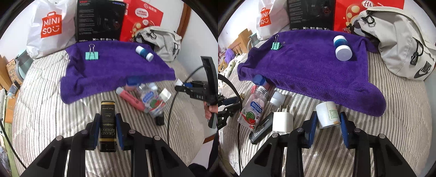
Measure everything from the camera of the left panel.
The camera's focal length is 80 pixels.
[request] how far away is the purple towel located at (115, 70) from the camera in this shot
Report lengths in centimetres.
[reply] 23.6 cm
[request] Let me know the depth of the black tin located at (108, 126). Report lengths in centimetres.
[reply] 10.9 cm
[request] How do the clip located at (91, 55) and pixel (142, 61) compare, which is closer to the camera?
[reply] the clip located at (91, 55)
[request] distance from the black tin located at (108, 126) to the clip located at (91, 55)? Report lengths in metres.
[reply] 0.226 m
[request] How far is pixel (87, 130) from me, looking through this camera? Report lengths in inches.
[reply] 3.1 in
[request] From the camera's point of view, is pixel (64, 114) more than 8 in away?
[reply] no
